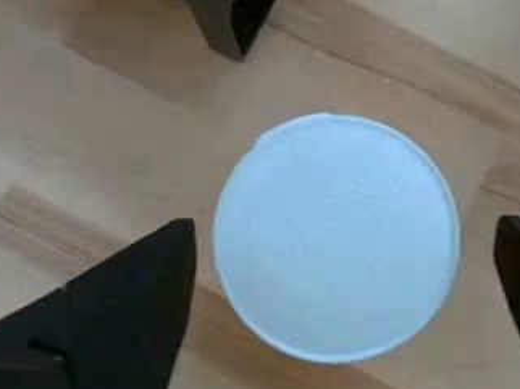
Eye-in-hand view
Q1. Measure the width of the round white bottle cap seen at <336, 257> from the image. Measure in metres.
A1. 0.046 metres

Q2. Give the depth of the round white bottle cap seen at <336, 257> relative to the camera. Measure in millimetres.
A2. 96 millimetres

